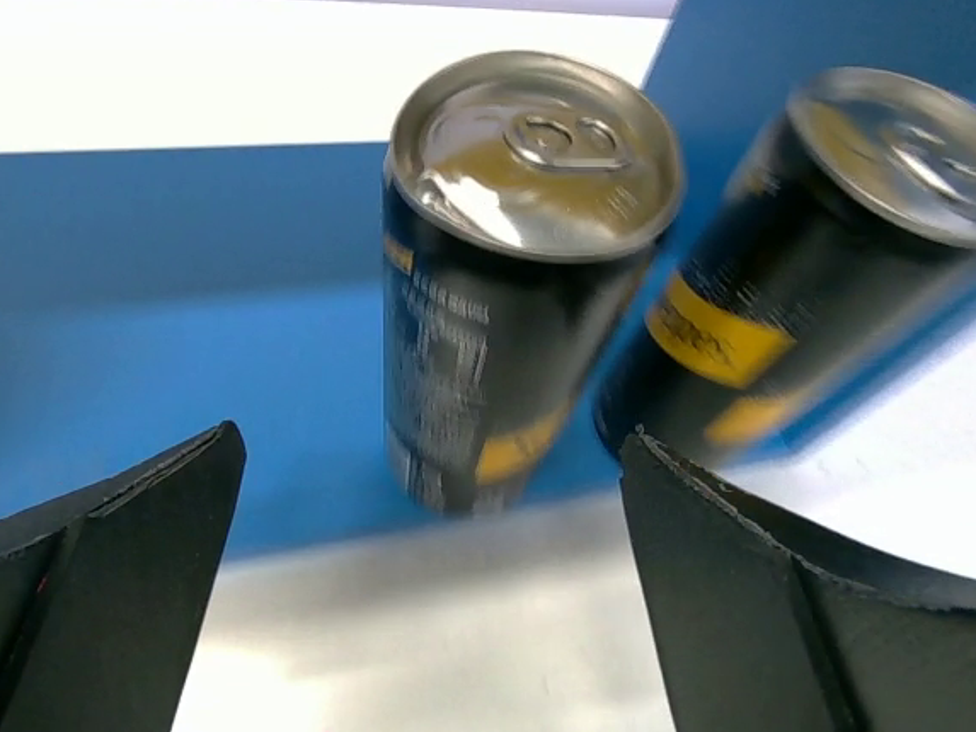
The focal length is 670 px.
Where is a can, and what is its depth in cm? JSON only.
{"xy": [532, 171], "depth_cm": 11.9}
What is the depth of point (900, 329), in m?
0.167
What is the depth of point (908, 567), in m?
0.078
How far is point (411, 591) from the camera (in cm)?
23.2
